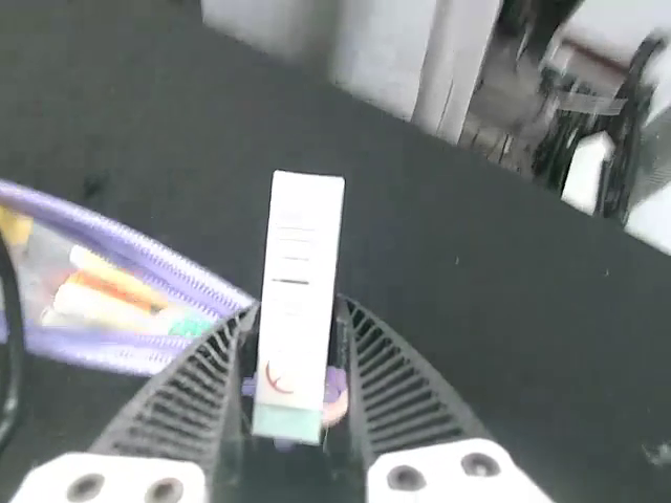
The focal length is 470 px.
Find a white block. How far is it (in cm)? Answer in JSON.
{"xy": [302, 253], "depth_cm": 12.3}
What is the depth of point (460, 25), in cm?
48.5
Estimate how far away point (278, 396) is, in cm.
12.1
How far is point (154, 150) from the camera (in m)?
0.378
